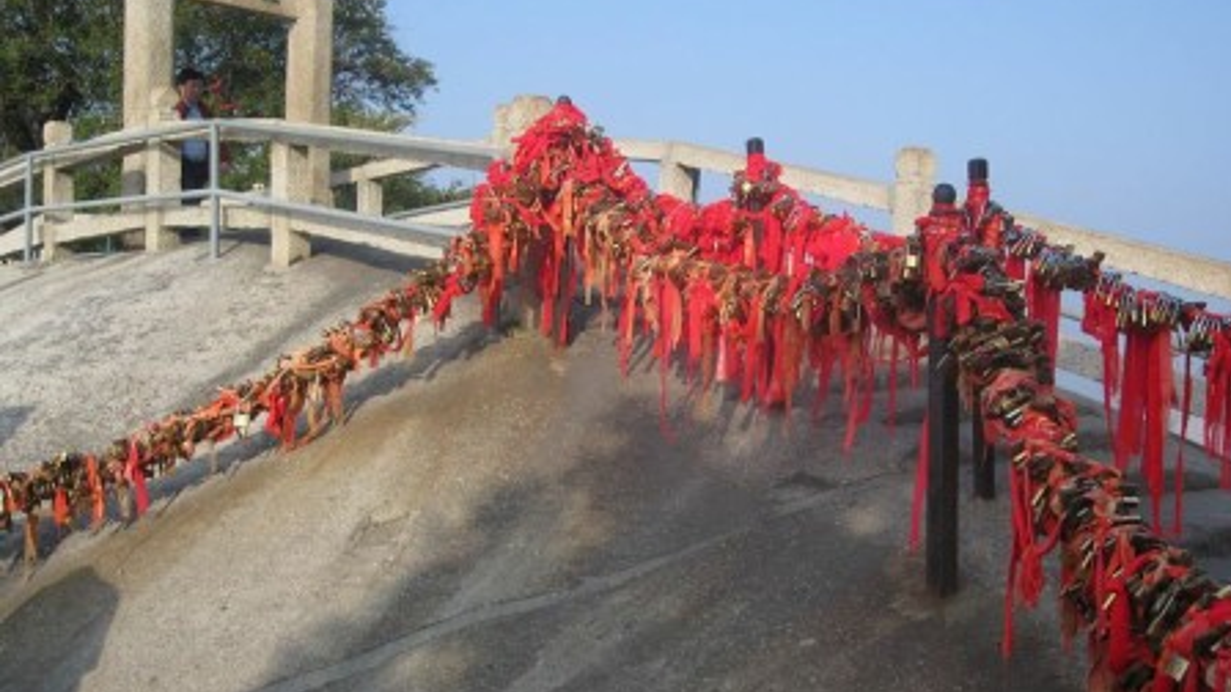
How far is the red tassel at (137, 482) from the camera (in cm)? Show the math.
Edges: (129, 442), (145, 513)
Physical size ≈ 34.6 cm
Apparent size = √((145 − 129)² + (513 − 442)²) = 73 px
Focal length ≈ 1300 px
Depth = focal length × physical size ÷ apparent size = 1300 × 34.6 ÷ 73 = 616.2 cm
